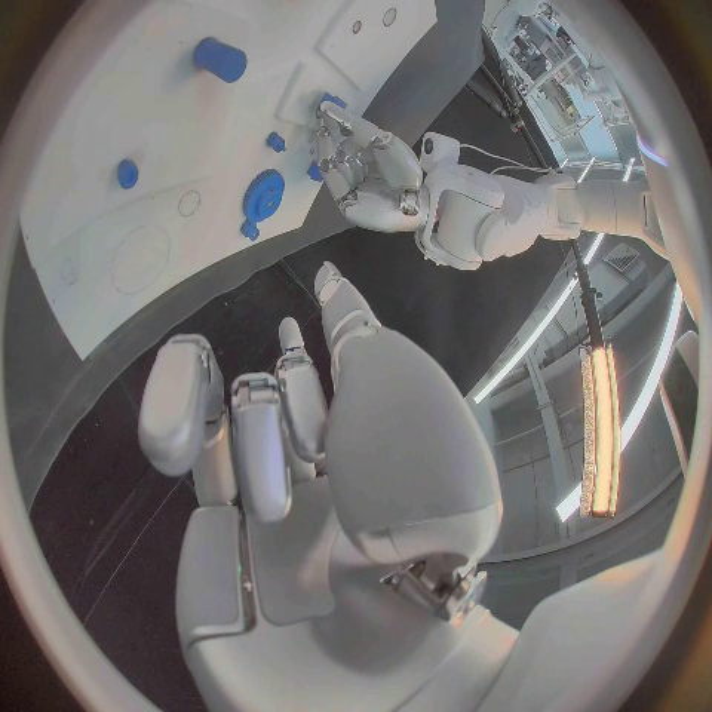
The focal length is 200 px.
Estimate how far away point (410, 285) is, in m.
0.996
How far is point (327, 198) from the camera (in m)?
0.378
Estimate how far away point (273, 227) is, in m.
0.298
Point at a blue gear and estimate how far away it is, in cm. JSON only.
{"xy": [263, 199], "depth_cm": 20.0}
